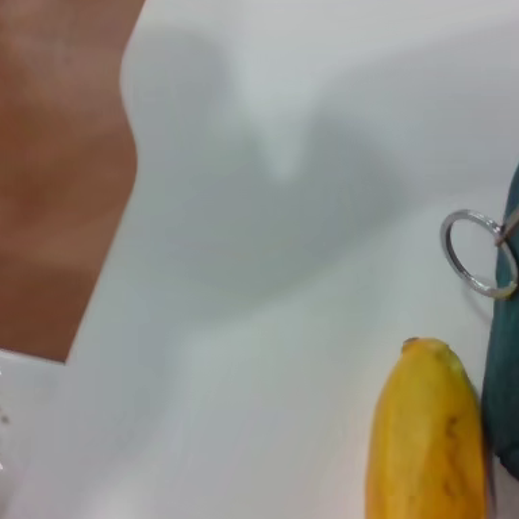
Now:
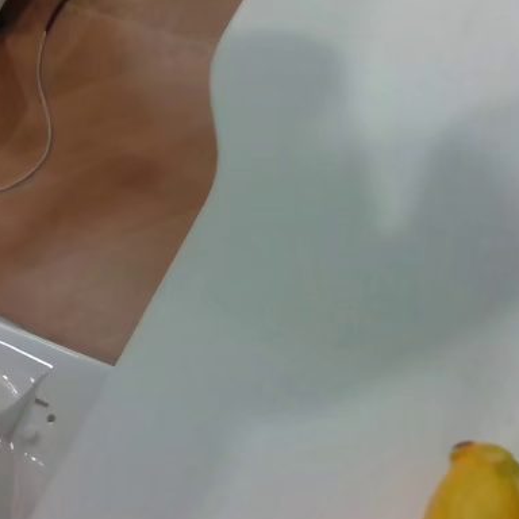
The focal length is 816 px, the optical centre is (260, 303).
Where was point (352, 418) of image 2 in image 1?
[271, 334]
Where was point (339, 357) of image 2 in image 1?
[256, 289]
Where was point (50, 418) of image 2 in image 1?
[4, 420]
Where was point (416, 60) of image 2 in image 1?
[287, 45]
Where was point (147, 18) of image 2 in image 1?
[40, 31]
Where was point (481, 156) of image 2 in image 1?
[347, 117]
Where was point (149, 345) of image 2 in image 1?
[101, 300]
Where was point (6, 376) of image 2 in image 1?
out of view
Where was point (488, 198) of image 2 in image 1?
[356, 149]
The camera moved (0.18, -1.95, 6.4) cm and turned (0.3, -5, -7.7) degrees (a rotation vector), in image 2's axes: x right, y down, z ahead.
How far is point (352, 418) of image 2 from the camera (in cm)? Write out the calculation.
Same point in image 1: (271, 334)
Lens distortion: small
Corrected for the turn = (271, 334) rotated by (-0.3, 5, 7.7) degrees = (338, 344)
Shift in y = 344 - 418 = -74 px
Pixels from centre = 344 - 303 = 41 px
Depth = (focal length × move down - pixels from centre × move ahead) / shift = (816 × (-1.95) - 41 × 6.4) / (-74) = (-1591.2 - 262.4) / (-74) = -1853.6 / (-74) = 25.0 cm
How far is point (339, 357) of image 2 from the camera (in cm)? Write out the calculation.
Same point in image 1: (256, 289)
Lens distortion: small
Corrected for the turn = (256, 289) rotated by (-0.3, 5, 7.7) degrees = (329, 298)
Shift in y = 298 - 357 = -59 px
Pixels from centre = 298 - 303 = -5 px
Depth = (focal length × move down - pixels from centre × move ahead) / shift = (816 × (-1.95) - (-5) × 6.4) / (-59) = (-1591.2 - (-32)) / (-59) = -1559.2 / (-59) = 26.4 cm
